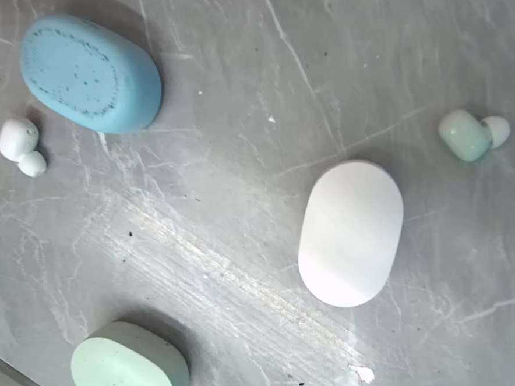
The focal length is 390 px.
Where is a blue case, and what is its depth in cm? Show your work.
Pixel: (90, 74)
Opposite edges: (69, 119), (110, 31)
Apparent size = √((110 − 69)² + (119 − 31)²) = 97 px
Real size ≈ 3.9 cm
Distance from the camera = focal length × real size / apparent size = 390 × 3.9 / 97 = 15.7 cm
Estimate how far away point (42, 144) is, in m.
0.21
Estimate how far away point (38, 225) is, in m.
0.22
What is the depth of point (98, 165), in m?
0.20
